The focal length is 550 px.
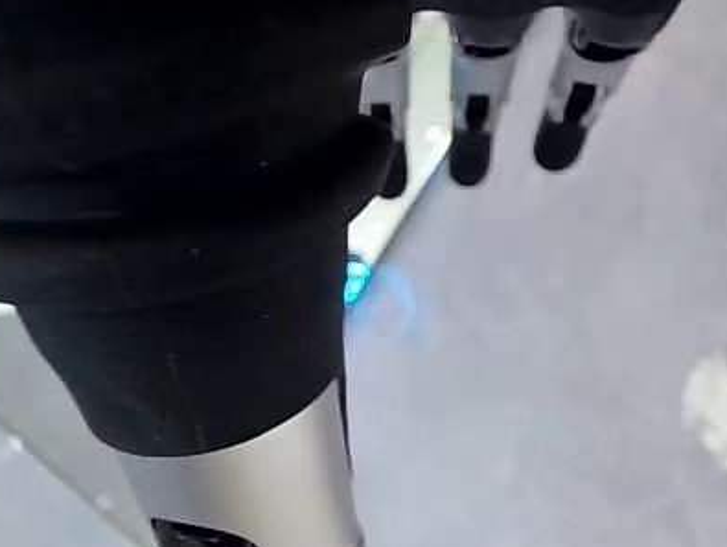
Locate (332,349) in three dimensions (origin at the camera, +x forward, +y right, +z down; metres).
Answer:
(0.073, -0.004, 0.010)

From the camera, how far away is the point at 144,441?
0.236 feet

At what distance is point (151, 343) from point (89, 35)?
1.24 inches

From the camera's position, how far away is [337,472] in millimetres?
83

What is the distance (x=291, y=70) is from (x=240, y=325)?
28 millimetres

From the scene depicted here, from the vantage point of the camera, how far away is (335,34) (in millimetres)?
54

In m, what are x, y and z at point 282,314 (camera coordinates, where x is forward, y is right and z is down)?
(0.065, -0.009, 0.005)

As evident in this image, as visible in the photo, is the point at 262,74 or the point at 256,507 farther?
the point at 256,507

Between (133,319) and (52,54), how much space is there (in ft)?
0.088

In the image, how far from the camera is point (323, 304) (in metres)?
0.068

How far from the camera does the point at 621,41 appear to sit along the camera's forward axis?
0.098 metres

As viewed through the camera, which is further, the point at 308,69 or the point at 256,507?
the point at 256,507

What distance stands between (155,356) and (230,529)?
29 mm

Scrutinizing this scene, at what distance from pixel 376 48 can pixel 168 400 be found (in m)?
0.046

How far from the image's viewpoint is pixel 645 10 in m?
0.084

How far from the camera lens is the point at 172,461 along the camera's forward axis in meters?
0.073

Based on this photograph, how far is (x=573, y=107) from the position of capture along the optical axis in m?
0.136

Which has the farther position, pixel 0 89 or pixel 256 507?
pixel 256 507

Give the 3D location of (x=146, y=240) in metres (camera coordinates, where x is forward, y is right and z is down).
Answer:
(0.055, -0.020, -0.003)

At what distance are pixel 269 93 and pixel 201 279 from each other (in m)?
0.020

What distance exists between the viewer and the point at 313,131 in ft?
0.193
